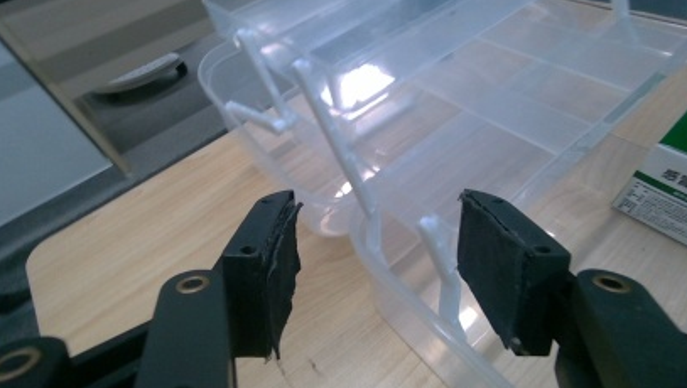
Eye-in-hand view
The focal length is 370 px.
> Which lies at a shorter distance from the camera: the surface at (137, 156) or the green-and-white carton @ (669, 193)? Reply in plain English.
Checking the surface at (137, 156) against the green-and-white carton @ (669, 193), the one with less depth is the green-and-white carton @ (669, 193).
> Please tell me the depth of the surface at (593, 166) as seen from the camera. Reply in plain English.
The image puts the surface at (593, 166) at a depth of 354 millimeters.
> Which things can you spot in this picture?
Gripper fingers, clear plastic container, carton, wooden table
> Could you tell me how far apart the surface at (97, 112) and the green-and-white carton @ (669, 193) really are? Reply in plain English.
The surface at (97, 112) and the green-and-white carton @ (669, 193) sit about 2037 millimeters from each other.
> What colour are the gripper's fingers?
The gripper's fingers are black.
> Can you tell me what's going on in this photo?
A robot's gripper is held open near the edge of a see-through plastic container with compartments on a wooden surface.
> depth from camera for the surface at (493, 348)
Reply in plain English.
Along the camera's viewing axis, the surface at (493, 348) is 262 millimeters out.
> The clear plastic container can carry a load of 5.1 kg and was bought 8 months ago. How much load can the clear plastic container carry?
It can carry a load of 5.1 kg.
